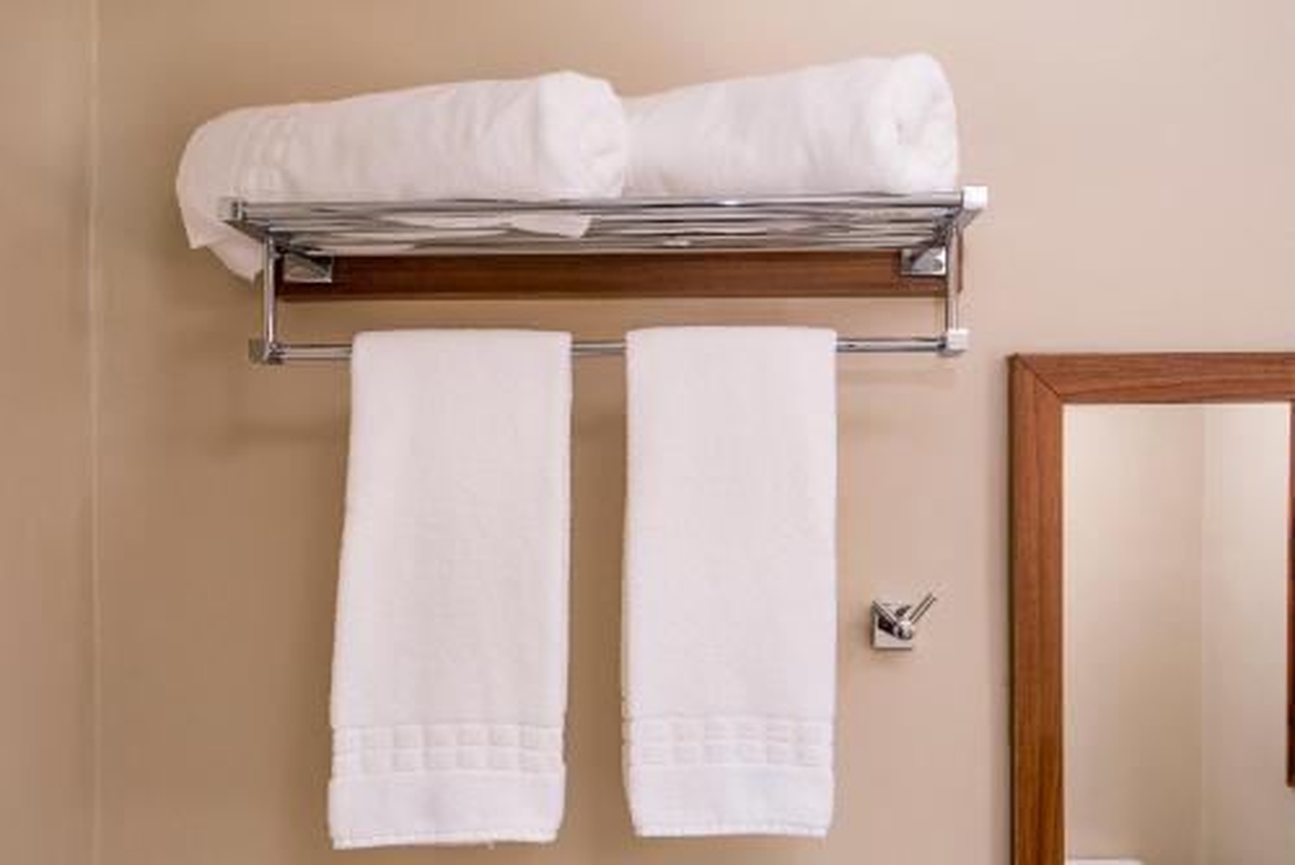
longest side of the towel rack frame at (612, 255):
0.62 m
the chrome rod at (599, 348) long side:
0.57 m
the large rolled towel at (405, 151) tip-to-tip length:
0.35 m
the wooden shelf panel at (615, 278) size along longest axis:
0.58 m
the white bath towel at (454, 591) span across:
0.18 m
